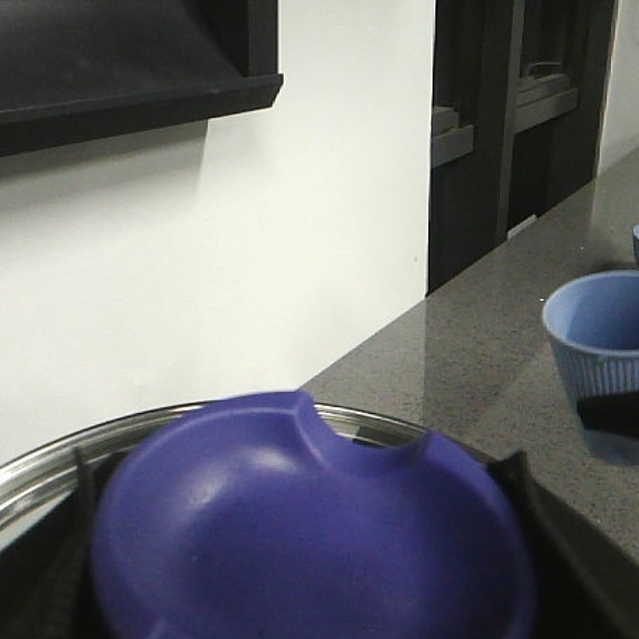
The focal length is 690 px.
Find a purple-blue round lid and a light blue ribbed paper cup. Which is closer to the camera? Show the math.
Purple-blue round lid: at (266, 544), depth ~ 9.4 cm
Light blue ribbed paper cup: at (621, 329), depth ~ 44.0 cm
Comparison: 9.4 < 44.0
Closer: purple-blue round lid
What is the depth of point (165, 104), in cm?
41.6
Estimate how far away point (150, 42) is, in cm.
42.9
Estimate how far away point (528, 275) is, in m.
0.983
